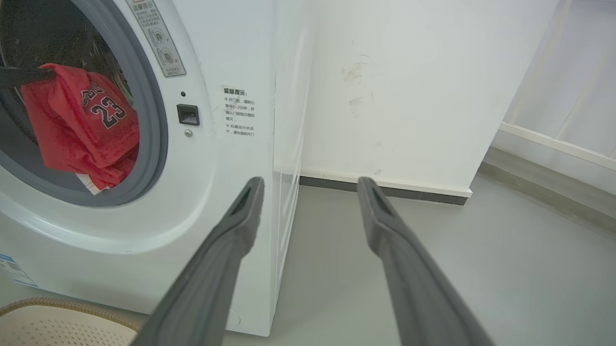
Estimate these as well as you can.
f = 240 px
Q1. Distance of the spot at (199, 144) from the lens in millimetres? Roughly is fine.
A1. 283

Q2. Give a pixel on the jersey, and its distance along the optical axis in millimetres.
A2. (81, 125), 284 mm

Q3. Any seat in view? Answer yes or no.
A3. No

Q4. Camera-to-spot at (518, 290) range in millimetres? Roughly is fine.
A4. 661

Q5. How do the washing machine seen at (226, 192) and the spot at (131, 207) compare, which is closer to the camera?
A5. washing machine seen at (226, 192)

